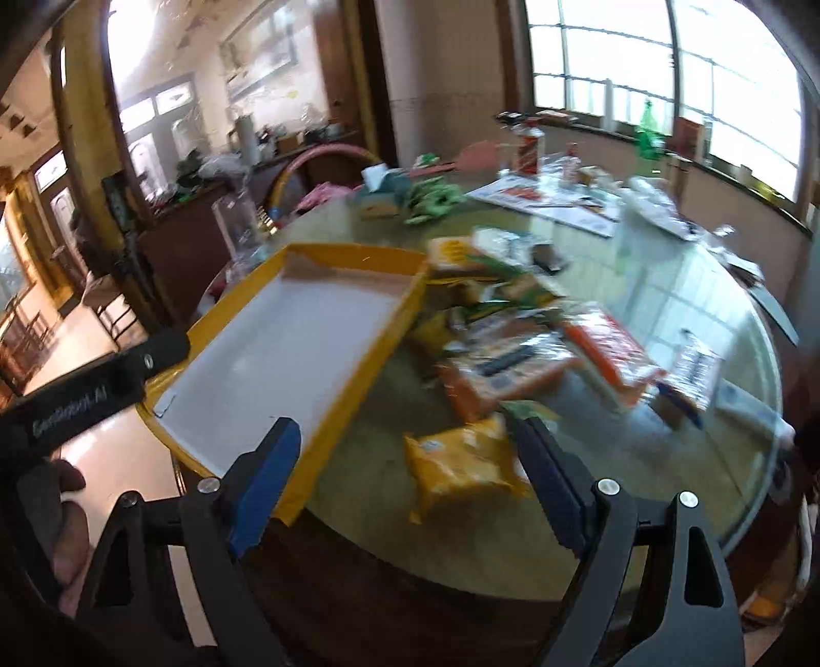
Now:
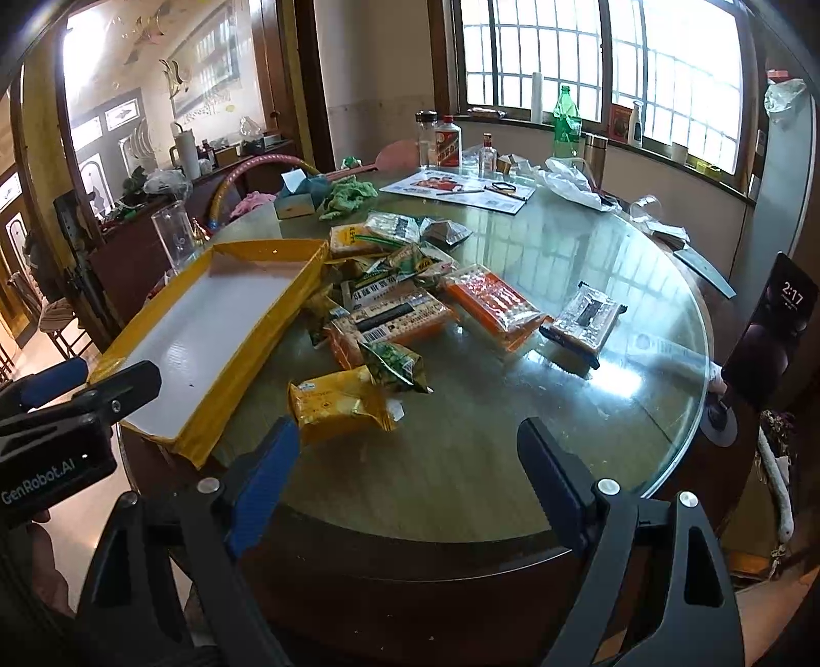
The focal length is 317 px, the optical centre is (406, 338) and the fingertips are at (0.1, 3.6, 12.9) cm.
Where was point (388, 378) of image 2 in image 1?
[527, 441]
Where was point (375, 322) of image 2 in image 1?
[499, 366]
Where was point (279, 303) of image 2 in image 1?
[387, 332]
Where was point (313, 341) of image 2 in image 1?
[423, 379]
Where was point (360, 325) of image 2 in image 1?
[483, 368]
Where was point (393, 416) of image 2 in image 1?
[524, 482]
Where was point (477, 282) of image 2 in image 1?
[596, 325]
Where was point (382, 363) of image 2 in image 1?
[525, 426]
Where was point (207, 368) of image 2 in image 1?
[287, 397]
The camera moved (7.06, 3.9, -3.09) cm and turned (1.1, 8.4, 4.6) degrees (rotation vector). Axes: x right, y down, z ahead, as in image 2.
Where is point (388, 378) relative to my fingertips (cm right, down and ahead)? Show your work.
In image 1: (527, 441)
Lens distortion: too large to triangulate
Depth by eye ≈ 22.9 cm
Right of the camera = (x − centre x) × depth / focal length = (388 − 406) × 22.9 / 317 = -1.3 cm
Down from the camera = (y − centre y) × depth / focal length = (378 − 338) × 22.9 / 317 = 2.9 cm
Offset = (right, down, depth) − fingertips = (-1.3, 2.9, 22.9) − (0.1, 3.6, 12.9) = (-1.4, -0.7, 10.0) cm
Would closing now pinch that exact spot? no
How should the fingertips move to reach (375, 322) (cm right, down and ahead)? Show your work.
In image 1: (499, 366)
Lens distortion: small
Corrected for the turn = (499, 366) rotated by (-1.1, -8.4, -4.6) degrees = (453, 366)
Disparity in x = 453 − 375 = 78 px
Pixels from centre = 453 − 406 = 47 px
Depth = (focal length × move right − pixels from centre × move ahead) / disparity = (317 × 7.06 − 47 × (-3.09)) / 78 = (2238.02 − (-145.23)) / 78 = 2383.25 / 78 = 30.6 cm
Right of the camera = (x − centre x) × depth / focal length = (375 − 406) × 30.6 / 317 = -3.0 cm
Down from the camera = (y − centre y) × depth / focal length = (322 − 338) × 30.6 / 317 = -1.5 cm
Offset = (right, down, depth) − fingertips = (-3.0, -1.5, 30.6) − (0.1, 3.6, 12.9) = (-3.1, -5.1, 17.7) cm
Would closing now pinch that exact spot? no
